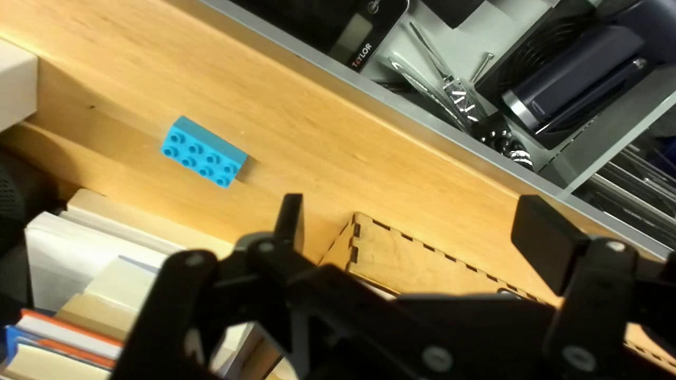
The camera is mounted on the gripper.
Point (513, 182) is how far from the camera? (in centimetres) 35.3cm.
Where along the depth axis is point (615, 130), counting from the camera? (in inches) 16.0in.
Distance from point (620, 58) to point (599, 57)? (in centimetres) 1.8cm.
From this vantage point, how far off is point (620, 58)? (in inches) 14.0in.
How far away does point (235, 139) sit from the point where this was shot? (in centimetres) 33.3cm.
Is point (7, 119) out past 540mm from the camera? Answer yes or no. No.
